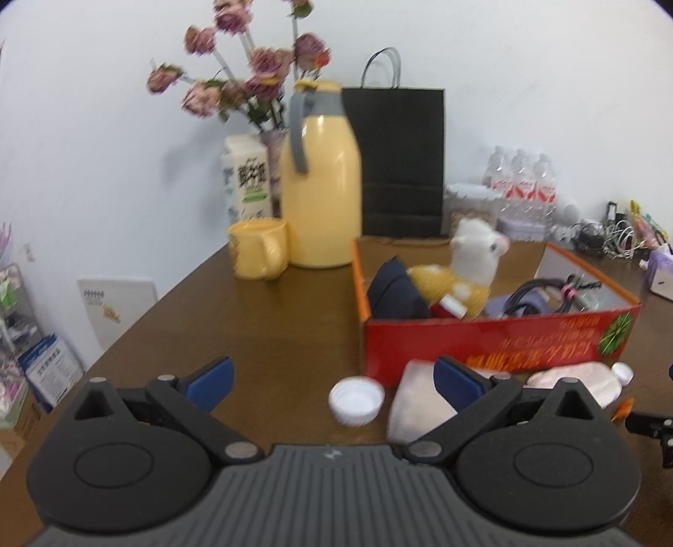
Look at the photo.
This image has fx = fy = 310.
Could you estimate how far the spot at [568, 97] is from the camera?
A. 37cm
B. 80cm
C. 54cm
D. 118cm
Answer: C. 54cm
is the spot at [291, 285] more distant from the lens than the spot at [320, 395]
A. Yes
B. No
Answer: A. Yes
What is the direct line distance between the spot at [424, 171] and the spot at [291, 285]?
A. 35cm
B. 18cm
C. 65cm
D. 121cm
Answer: A. 35cm
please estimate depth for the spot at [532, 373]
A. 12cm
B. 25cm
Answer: B. 25cm
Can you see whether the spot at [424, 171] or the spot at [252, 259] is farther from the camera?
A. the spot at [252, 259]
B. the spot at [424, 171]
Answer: B. the spot at [424, 171]
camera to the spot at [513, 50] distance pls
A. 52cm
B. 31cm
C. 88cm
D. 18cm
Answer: A. 52cm
